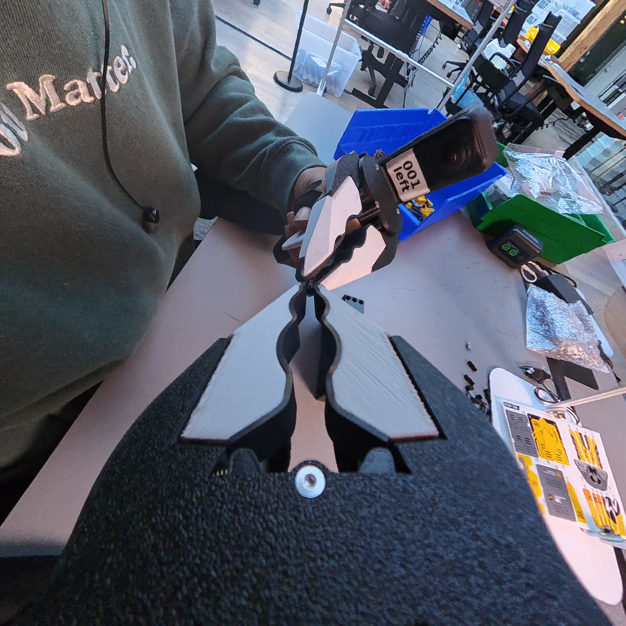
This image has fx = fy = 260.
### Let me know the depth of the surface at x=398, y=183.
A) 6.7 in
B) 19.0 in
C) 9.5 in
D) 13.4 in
C

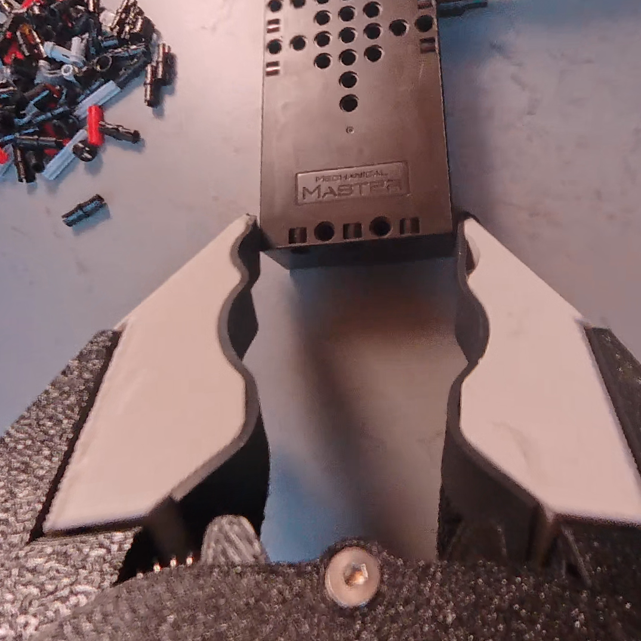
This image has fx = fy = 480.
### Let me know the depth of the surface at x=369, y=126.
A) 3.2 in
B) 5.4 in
B

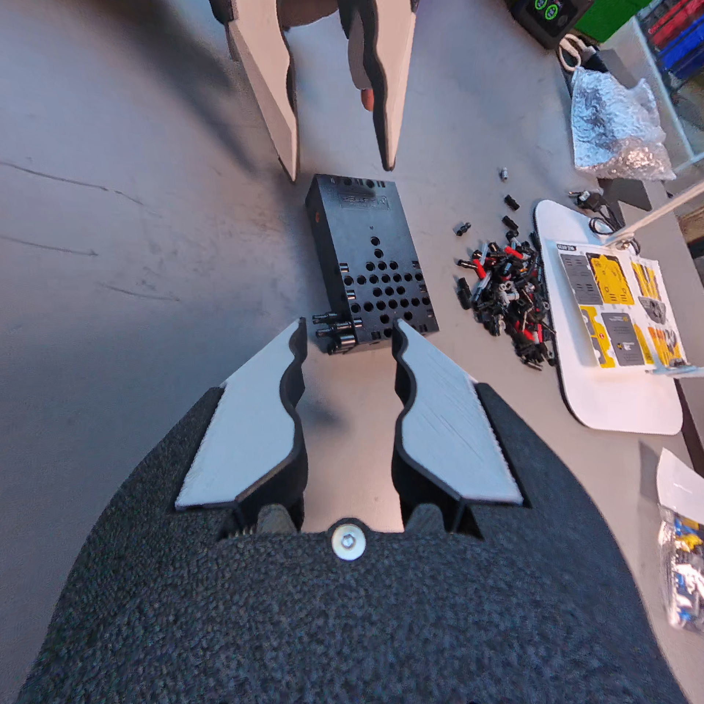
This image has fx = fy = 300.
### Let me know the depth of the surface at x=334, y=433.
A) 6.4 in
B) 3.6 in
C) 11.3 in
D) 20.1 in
A

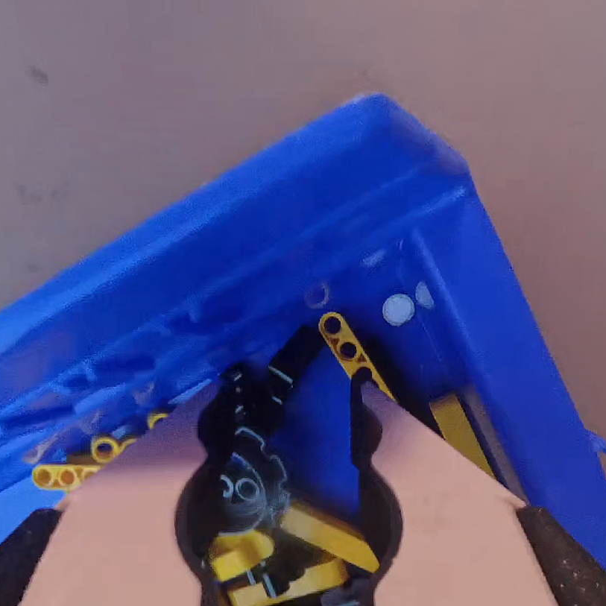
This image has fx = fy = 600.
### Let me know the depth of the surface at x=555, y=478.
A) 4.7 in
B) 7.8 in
A

